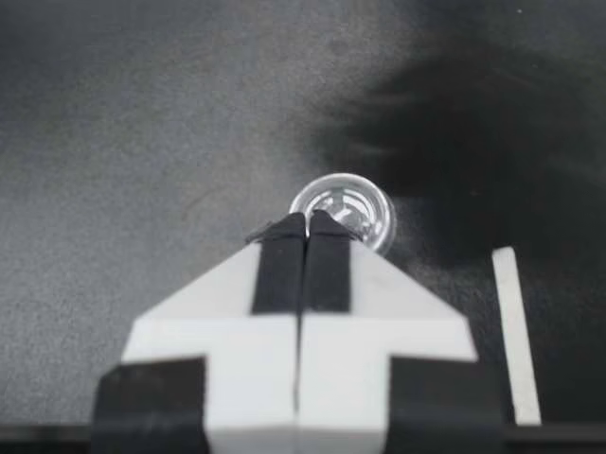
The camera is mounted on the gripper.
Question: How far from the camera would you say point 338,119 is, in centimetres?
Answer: ~31.1 cm.

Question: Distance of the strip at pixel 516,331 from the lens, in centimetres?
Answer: ~25.0 cm.

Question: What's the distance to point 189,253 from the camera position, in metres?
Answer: ~0.296 m.

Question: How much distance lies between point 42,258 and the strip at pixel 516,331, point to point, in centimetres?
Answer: ~23.3 cm.

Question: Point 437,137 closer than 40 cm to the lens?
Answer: Yes.

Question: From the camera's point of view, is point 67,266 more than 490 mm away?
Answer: No.

